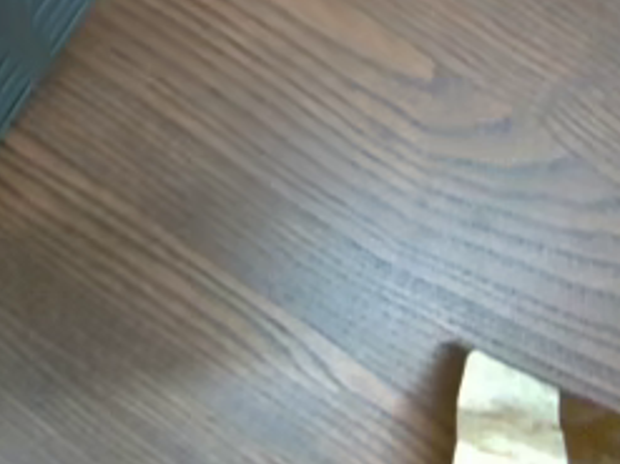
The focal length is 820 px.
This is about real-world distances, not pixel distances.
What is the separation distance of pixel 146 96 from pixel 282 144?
0.060 m

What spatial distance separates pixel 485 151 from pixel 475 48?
0.044 metres

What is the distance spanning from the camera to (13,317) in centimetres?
33.0

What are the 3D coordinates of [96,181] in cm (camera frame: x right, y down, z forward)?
(-9.0, -2.1, 33.4)

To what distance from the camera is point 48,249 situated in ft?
1.087

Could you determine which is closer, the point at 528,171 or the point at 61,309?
the point at 61,309

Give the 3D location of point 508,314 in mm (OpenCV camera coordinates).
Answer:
(82, 35, 361)

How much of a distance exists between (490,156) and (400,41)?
62 mm

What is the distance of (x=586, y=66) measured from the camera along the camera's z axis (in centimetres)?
36.5

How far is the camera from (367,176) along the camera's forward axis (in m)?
0.351

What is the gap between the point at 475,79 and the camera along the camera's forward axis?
14.08 inches

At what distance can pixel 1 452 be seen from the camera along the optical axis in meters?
0.330

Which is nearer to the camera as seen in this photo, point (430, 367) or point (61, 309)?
point (61, 309)

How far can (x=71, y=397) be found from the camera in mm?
334

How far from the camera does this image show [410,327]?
35.5 centimetres

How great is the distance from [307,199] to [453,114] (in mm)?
72

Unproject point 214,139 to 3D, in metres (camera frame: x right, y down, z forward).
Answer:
(-0.041, -0.039, 0.341)

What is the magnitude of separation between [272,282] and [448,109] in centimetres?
10.5

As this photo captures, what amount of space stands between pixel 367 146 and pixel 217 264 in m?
0.081

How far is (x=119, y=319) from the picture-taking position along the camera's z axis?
1.103ft

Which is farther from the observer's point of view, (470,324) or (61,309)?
(470,324)
